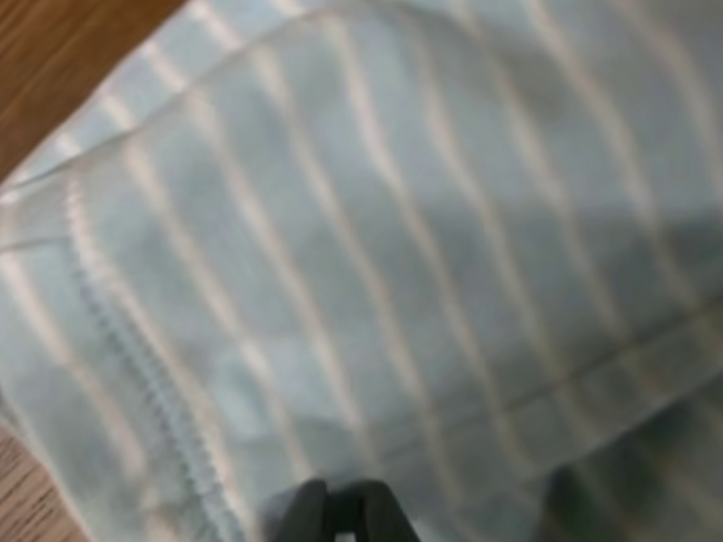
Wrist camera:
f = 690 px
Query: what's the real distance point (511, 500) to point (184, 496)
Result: Roughly 54 millimetres.
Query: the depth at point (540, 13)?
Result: It's about 102 millimetres away.
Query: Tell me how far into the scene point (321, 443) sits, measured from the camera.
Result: Approximately 111 millimetres.
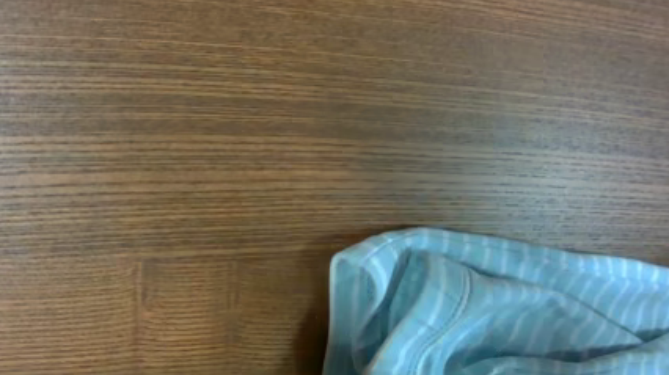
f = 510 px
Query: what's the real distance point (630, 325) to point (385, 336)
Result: Roughly 134 millimetres.
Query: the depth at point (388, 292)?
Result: It's about 215 millimetres away.
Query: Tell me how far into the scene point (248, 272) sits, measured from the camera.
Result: Approximately 200 millimetres.
